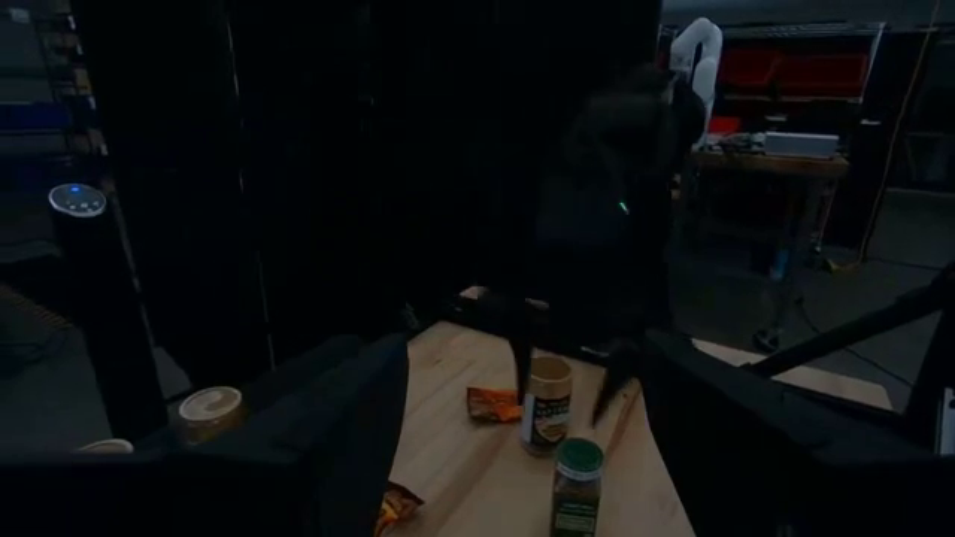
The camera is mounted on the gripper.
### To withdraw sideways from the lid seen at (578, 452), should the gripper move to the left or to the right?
Left.

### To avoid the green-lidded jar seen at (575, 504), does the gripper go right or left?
Left.

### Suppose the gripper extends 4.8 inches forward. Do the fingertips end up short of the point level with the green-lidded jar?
Yep.

